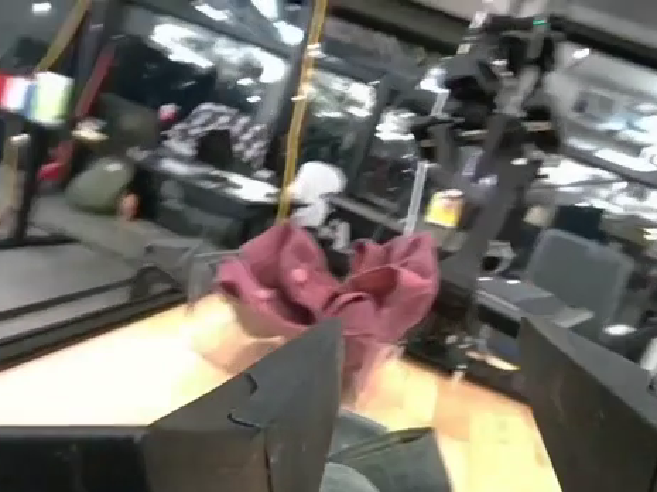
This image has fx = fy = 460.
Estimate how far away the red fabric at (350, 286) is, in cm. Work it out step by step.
Actual size ≈ 21.3 cm
Edges: (264, 232), (413, 326)
Size in pixels = √((413 - 264)² + (326 - 232)²) = 176 px
Distance from the camera = focal length · actual size / size in pixels = 460 · 21.3 / 176 = 55.7 cm
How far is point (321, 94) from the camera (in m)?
3.428
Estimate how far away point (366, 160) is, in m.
3.394
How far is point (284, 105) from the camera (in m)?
3.650
